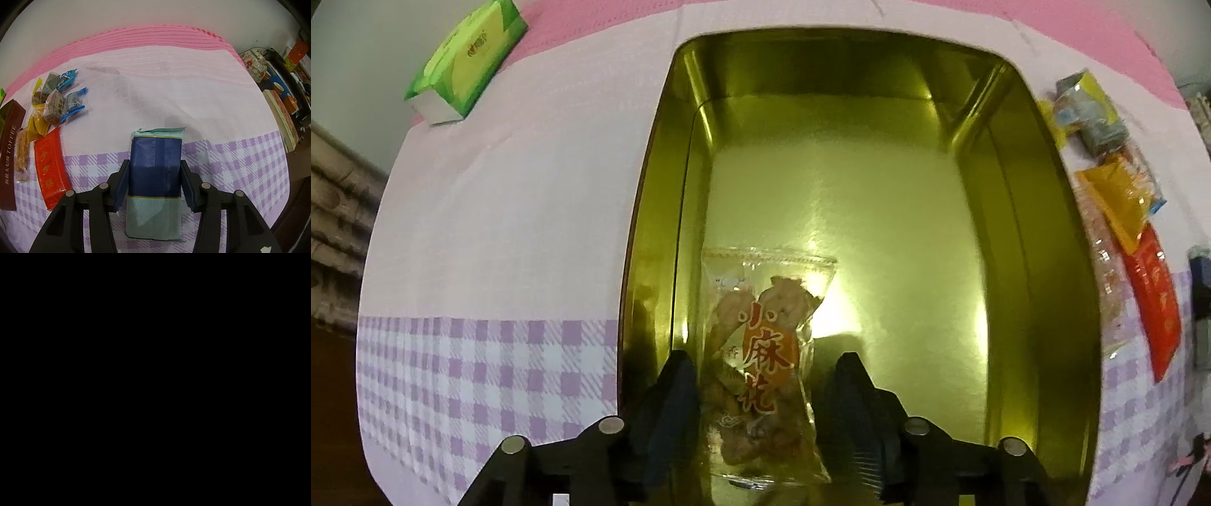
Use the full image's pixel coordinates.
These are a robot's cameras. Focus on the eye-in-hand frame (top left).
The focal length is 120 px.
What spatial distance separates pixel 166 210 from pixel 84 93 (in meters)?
0.196

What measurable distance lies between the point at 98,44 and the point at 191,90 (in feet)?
0.924

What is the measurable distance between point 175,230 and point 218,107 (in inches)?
6.78

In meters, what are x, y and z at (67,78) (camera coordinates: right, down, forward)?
(-0.157, -0.097, 0.157)

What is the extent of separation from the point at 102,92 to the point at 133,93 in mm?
50

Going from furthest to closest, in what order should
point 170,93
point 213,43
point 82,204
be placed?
point 213,43
point 170,93
point 82,204

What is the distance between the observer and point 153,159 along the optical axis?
0.110m

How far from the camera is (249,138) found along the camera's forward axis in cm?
14.6

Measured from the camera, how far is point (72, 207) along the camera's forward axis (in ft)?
0.164

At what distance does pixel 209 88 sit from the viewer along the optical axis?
0.592 feet

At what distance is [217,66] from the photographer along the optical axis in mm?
212

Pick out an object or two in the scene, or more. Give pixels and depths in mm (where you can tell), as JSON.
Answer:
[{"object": "red pack", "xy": [50, 167]}, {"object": "yellow pack", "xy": [37, 124]}, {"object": "side shelf", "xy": [282, 109]}, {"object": "checked tablecloth", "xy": [233, 160], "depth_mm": 132}]

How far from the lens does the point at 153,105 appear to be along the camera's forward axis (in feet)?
0.519

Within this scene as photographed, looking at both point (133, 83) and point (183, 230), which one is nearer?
point (183, 230)

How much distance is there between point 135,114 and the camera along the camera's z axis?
5.97 inches

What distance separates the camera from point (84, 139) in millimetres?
134

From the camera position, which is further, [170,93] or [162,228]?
[170,93]

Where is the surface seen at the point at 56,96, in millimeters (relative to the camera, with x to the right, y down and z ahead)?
(-148, -54, 131)
